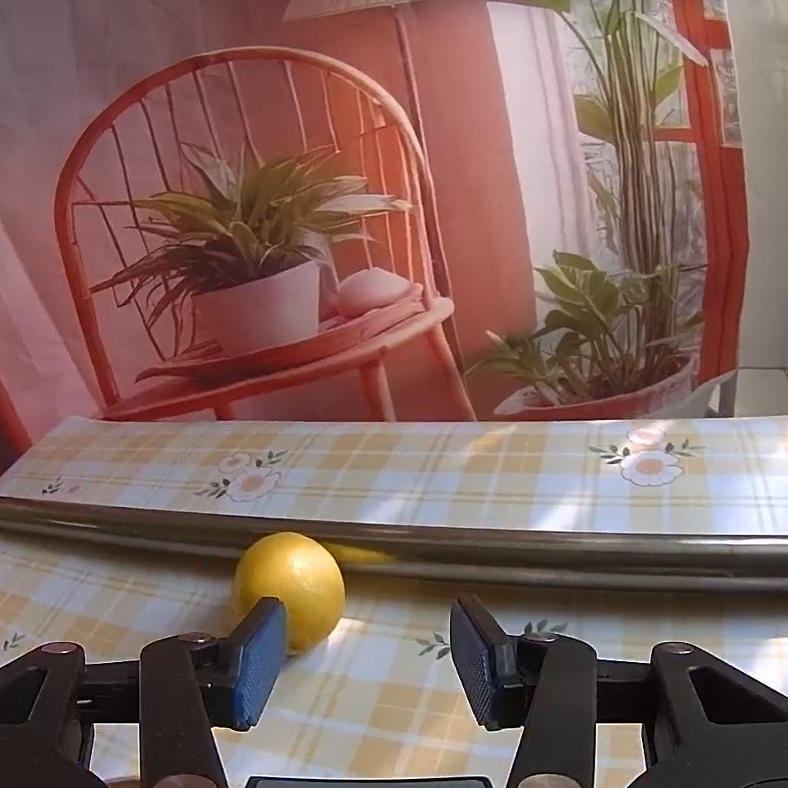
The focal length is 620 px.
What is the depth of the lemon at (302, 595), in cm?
29.7
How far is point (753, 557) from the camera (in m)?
0.24
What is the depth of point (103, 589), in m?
0.38
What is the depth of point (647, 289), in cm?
76.8
